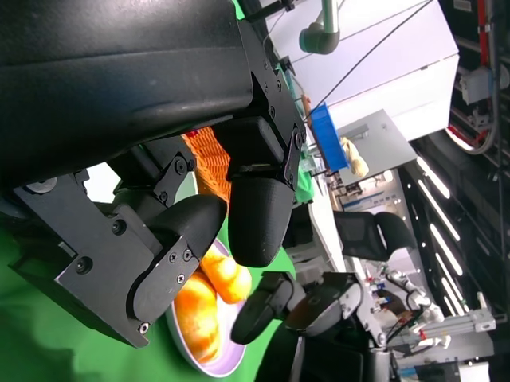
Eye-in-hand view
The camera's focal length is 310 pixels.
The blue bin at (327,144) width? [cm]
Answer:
To grasp the blue bin at (327,144), the gripper must open about 8.4 cm.
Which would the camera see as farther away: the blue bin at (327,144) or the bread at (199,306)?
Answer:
Between the blue bin at (327,144) and the bread at (199,306), the object deeper in the scene is the blue bin.
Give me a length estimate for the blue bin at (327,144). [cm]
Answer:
Along its longest axis, the blue bin at (327,144) measures 25.7 cm.
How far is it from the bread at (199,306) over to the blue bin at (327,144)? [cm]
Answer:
The 3D distance between the bread at (199,306) and the blue bin at (327,144) comes to 92.4 cm.
